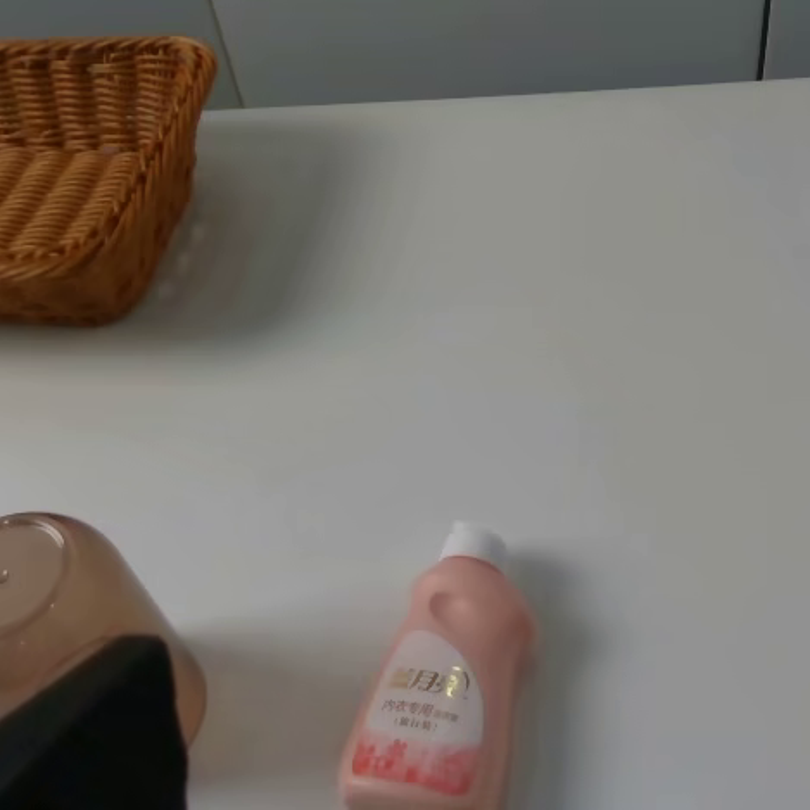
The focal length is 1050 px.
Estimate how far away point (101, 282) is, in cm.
49.3
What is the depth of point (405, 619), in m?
0.40
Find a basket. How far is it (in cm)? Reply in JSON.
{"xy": [94, 114], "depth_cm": 61.0}
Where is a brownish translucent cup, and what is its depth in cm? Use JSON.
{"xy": [68, 594], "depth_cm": 30.6}
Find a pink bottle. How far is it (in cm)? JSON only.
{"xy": [429, 745], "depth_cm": 33.0}
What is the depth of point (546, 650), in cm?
39.6
